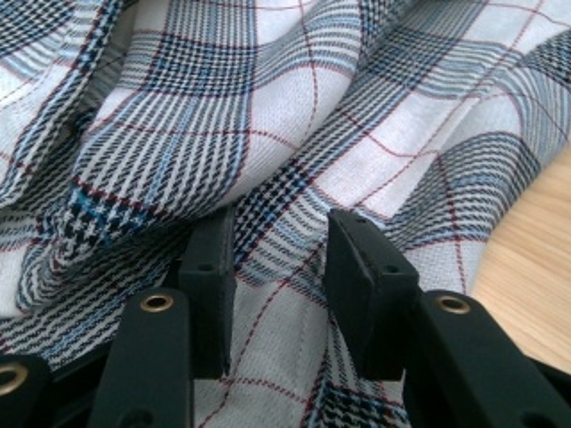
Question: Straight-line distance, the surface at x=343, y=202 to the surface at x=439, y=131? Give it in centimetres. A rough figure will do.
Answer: roughly 5 centimetres

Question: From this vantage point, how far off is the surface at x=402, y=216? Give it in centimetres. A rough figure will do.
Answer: Estimated at 14 centimetres.

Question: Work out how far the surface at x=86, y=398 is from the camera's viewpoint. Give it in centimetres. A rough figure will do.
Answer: Maybe 6 centimetres.

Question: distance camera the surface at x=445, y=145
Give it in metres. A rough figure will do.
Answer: 0.15 metres or so.

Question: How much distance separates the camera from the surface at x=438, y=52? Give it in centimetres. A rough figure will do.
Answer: 18 centimetres or so.

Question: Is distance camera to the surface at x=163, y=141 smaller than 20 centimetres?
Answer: Yep

